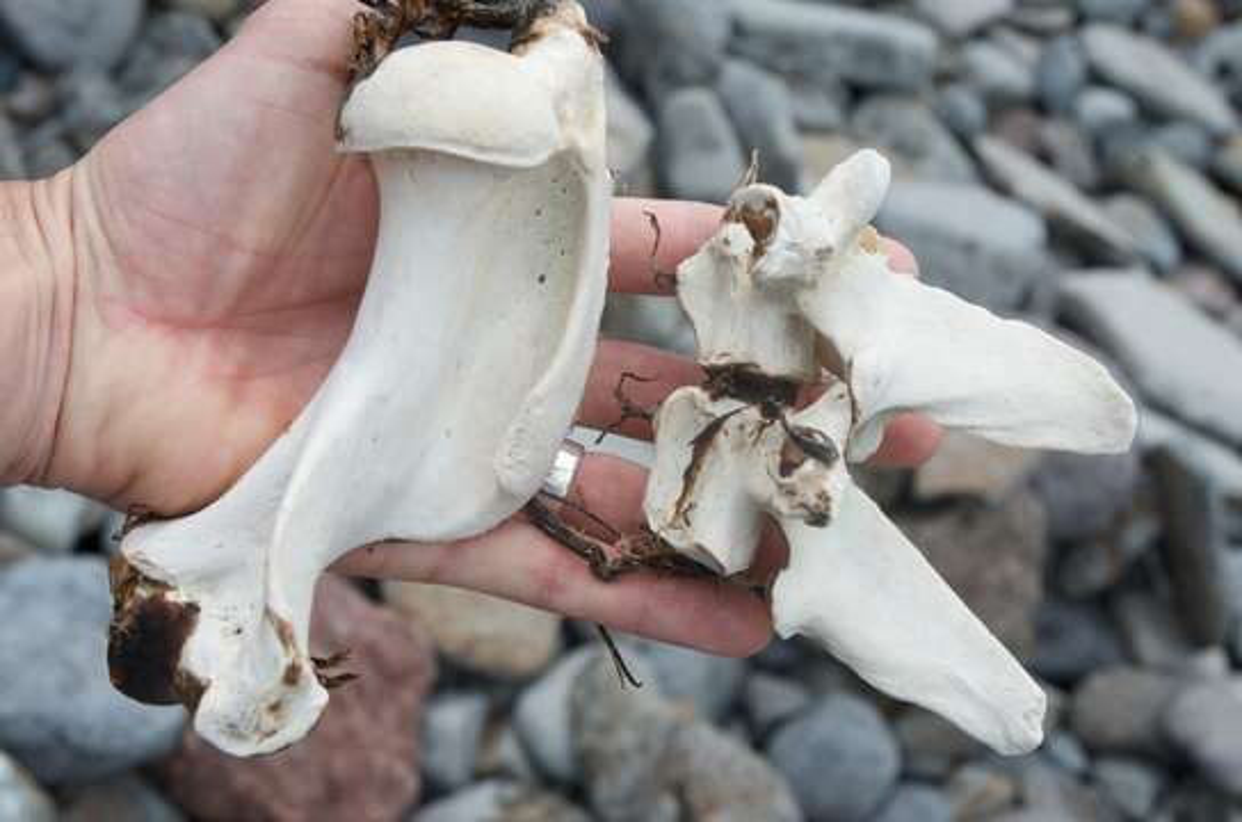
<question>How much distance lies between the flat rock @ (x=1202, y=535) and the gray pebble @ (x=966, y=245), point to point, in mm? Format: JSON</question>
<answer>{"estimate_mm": 142}</answer>
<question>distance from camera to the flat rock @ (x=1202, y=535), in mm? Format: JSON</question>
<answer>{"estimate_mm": 798}</answer>
